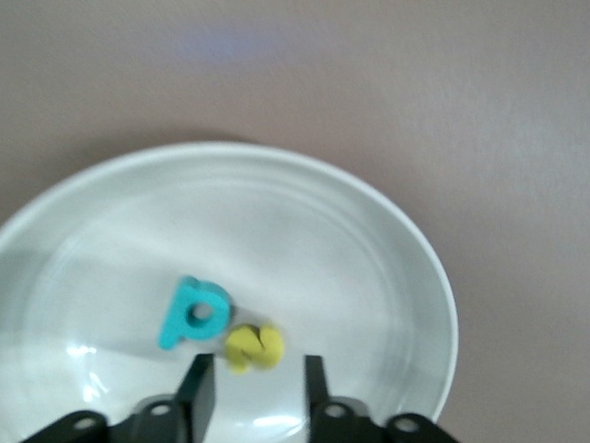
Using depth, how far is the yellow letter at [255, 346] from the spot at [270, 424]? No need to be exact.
About 5 centimeters.

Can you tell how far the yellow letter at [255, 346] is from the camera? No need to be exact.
About 18 centimeters.

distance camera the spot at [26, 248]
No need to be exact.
About 14 centimeters.

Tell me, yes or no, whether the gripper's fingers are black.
Yes, they are black.

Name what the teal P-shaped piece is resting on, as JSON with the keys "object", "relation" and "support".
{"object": "teal P-shaped piece", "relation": "on", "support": "white dish"}

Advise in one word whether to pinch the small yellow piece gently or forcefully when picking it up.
Gently

